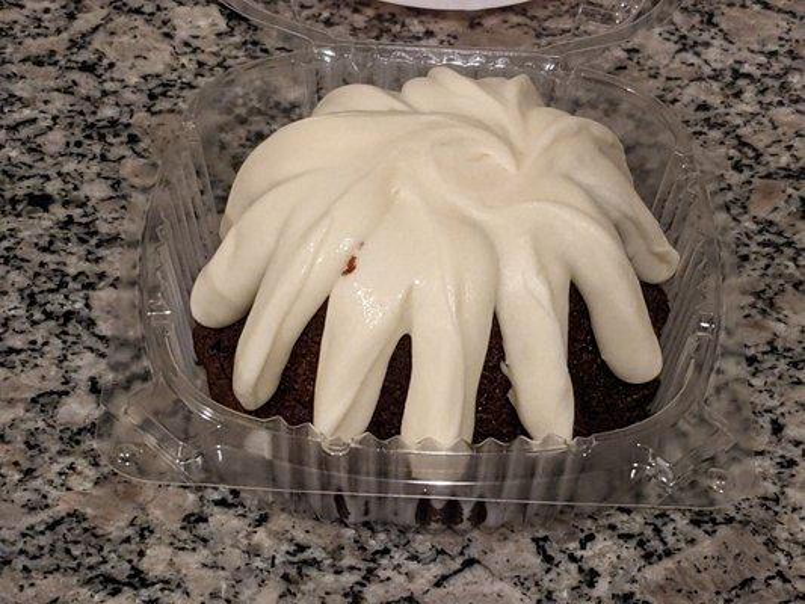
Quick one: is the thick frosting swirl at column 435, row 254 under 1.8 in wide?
No.

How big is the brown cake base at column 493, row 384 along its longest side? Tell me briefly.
I make the brown cake base at column 493, row 384 about 3.9 in.

